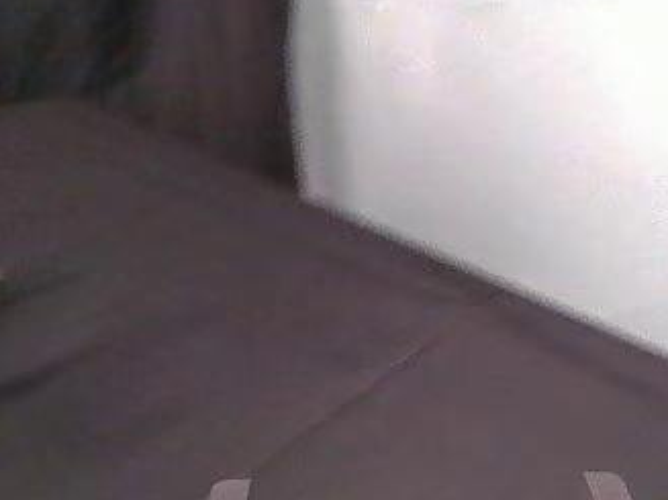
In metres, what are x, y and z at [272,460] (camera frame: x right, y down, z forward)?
(-0.029, 0.101, 0.386)

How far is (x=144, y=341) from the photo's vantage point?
474 millimetres

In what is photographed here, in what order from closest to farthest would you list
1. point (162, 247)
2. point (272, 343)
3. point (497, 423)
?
point (497, 423) → point (272, 343) → point (162, 247)

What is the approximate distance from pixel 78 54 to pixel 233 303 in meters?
0.471

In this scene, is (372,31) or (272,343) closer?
(272,343)

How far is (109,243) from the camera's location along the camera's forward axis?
1.904 feet

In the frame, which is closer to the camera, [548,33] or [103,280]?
[103,280]

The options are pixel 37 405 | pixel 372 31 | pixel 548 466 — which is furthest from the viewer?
pixel 372 31

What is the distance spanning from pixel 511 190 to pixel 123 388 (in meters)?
0.498

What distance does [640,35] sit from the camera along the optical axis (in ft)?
2.123

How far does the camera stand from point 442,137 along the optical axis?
86.4 cm

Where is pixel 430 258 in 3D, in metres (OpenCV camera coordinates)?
(0.064, 0.005, 0.534)

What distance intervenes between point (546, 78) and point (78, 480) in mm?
541

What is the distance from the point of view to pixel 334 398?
1.382 feet

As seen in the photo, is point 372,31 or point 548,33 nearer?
point 548,33

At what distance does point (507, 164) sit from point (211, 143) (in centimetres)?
35.2

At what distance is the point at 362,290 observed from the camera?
50.6cm

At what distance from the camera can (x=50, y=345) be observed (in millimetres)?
479

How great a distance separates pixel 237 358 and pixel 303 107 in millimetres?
621

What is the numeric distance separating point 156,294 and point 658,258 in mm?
450

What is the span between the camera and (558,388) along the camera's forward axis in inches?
16.27

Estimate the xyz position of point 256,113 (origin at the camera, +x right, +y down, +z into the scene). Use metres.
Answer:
(-0.086, -0.153, 0.902)

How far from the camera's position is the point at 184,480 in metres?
0.379
